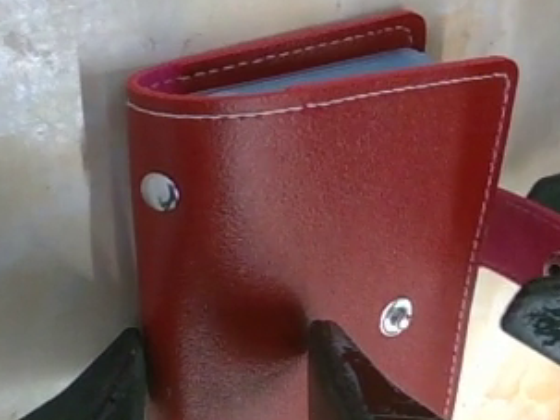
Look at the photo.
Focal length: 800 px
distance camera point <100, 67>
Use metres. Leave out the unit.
0.127
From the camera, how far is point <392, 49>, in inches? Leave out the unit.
6.4
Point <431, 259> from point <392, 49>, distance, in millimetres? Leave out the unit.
43
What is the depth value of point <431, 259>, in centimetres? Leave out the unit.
16.3
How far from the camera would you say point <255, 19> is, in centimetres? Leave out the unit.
14.4
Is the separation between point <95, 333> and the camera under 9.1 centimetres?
no
